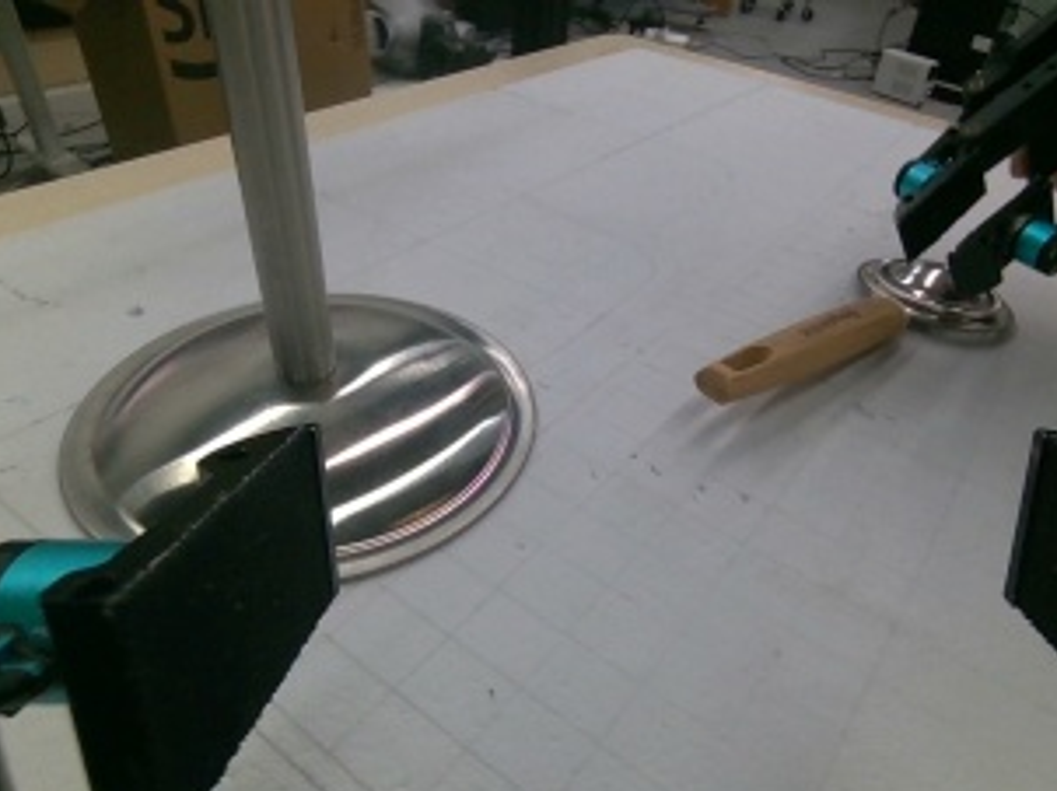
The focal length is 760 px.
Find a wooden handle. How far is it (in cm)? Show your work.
Location: (838, 334)
Edge pixels: (791, 325), (813, 377)
Size in pixels = √((813 − 791)² + (377 − 325)²) = 56 px
True size ≈ 2.1 cm
Depth = focal length × true size ÷ size in pixels = 760 × 2.1 ÷ 56 = 28.5 cm
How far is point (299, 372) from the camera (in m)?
0.244
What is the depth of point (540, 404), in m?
0.277
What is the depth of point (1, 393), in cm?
25.4
